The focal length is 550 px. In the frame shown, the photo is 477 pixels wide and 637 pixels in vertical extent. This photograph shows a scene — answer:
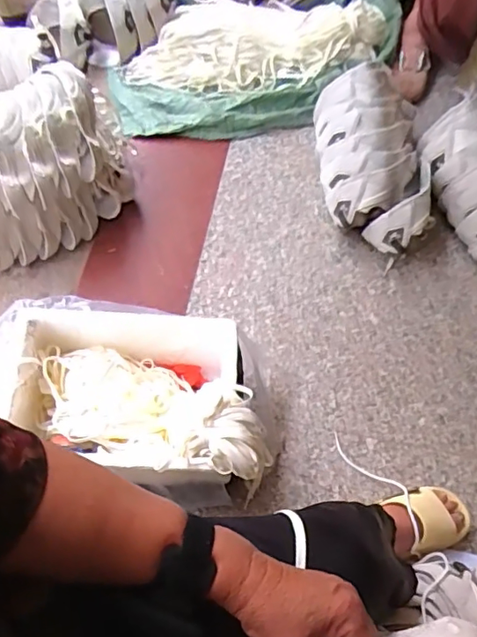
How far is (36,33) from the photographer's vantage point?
120.3cm

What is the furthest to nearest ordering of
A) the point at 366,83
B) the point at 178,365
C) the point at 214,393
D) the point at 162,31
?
the point at 162,31 > the point at 366,83 > the point at 178,365 > the point at 214,393

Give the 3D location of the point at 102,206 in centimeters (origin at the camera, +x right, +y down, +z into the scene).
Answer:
(-28.2, -19.6, 120.4)

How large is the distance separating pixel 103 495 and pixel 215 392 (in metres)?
0.503

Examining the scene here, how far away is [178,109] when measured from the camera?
1.371 meters

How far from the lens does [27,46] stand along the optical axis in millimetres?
1181

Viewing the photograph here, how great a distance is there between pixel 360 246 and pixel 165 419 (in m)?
0.582

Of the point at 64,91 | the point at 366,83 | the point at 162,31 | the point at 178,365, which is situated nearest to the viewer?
the point at 178,365

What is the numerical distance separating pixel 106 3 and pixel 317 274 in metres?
0.835

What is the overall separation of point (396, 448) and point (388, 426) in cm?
4.3

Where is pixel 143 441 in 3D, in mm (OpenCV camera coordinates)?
(-140, 190, 773)

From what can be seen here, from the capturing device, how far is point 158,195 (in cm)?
128.4

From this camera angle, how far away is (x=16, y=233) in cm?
111.3

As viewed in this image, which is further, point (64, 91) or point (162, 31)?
point (162, 31)

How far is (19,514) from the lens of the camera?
1.021ft

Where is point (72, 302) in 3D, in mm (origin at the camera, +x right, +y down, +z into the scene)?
(-268, -7, 898)

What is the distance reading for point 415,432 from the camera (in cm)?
96.2

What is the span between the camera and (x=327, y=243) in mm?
1192

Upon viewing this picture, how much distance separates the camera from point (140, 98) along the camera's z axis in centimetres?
143.6

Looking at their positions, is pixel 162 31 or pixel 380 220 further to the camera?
pixel 162 31

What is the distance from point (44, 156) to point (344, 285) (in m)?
0.599

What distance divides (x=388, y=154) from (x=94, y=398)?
0.709 m
